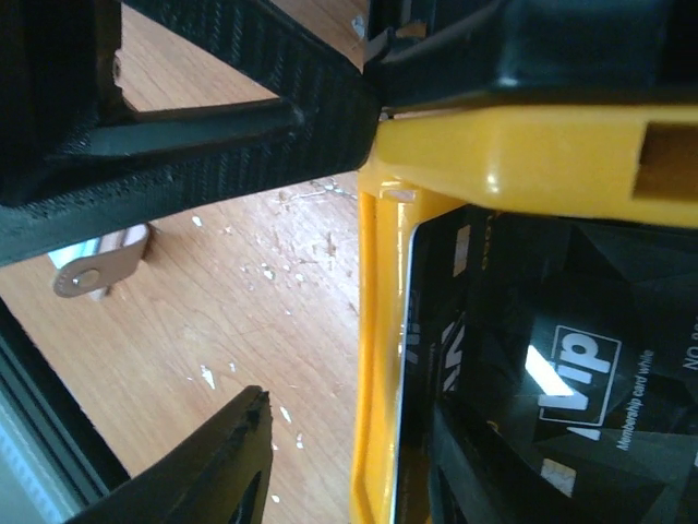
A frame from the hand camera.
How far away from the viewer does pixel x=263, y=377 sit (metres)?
0.185m

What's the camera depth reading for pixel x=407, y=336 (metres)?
0.084m

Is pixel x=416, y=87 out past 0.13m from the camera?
No

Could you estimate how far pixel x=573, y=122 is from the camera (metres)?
0.038m

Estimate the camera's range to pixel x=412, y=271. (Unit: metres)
0.079m

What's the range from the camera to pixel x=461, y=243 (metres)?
0.092m

